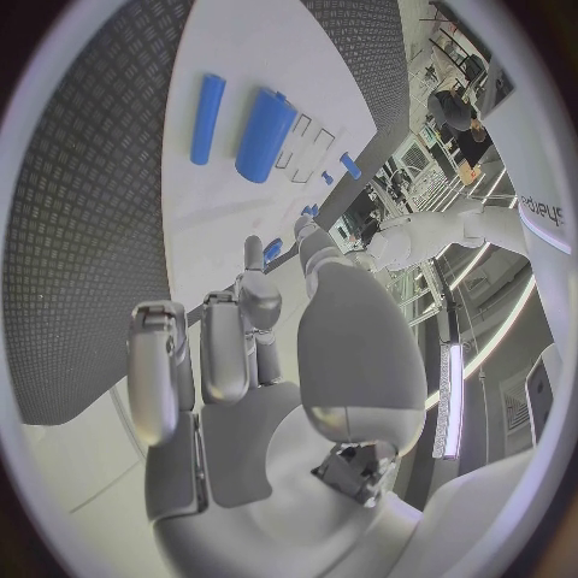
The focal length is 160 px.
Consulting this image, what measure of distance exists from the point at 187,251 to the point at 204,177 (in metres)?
0.087

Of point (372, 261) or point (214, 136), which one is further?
point (372, 261)

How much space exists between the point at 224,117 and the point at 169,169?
0.052 metres

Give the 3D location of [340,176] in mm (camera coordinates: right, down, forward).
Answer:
(132, -209, 329)

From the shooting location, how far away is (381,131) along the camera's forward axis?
0.280 metres

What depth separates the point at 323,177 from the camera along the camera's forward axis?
276 mm

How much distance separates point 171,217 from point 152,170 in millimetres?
47

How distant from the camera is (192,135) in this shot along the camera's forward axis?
8.6 centimetres

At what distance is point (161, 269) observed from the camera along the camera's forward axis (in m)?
0.174

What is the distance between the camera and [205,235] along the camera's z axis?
7.35 inches

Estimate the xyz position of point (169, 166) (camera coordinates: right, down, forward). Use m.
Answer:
(-0.085, -0.073, 0.090)

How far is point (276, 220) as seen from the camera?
0.988 ft

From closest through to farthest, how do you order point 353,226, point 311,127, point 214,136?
point 214,136
point 311,127
point 353,226

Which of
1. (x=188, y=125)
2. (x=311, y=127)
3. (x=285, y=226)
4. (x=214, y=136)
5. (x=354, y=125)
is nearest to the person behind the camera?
(x=188, y=125)

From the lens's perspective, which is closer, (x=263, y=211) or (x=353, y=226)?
(x=263, y=211)

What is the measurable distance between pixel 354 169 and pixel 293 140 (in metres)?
0.160

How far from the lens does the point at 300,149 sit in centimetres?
16.3

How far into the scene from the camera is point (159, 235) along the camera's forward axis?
135 millimetres

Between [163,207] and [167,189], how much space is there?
1.6cm

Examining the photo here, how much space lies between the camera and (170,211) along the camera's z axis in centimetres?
12.1

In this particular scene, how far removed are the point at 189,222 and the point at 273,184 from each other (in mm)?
118

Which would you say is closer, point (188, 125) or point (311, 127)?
point (188, 125)

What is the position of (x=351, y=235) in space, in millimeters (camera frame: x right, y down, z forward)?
(809, -509, 1796)
